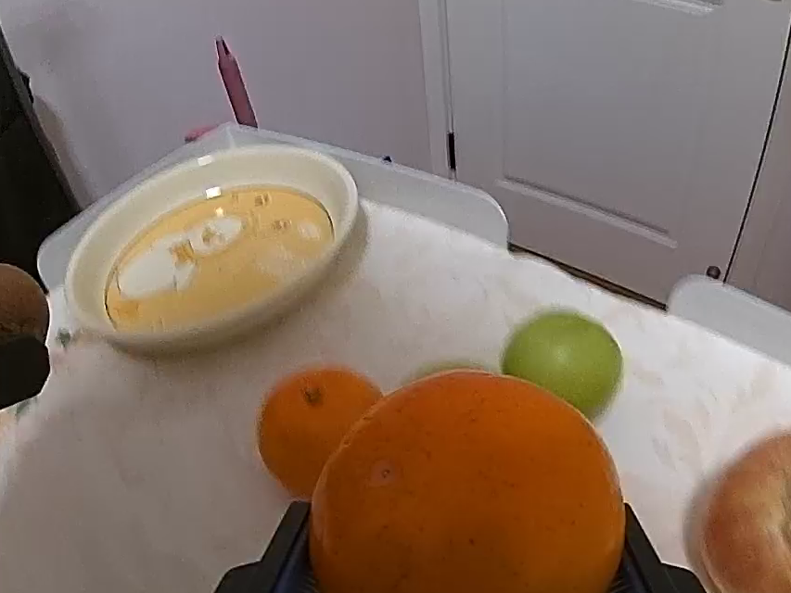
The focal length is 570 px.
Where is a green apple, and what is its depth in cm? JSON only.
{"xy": [562, 360], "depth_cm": 22.3}
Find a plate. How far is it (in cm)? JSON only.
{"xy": [344, 203], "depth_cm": 33.6}
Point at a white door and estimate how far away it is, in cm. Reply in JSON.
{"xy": [622, 18], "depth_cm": 90.8}
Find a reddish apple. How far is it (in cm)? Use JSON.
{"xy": [789, 519], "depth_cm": 15.6}
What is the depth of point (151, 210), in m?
0.36
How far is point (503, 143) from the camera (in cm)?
129.0
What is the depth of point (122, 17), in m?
0.61
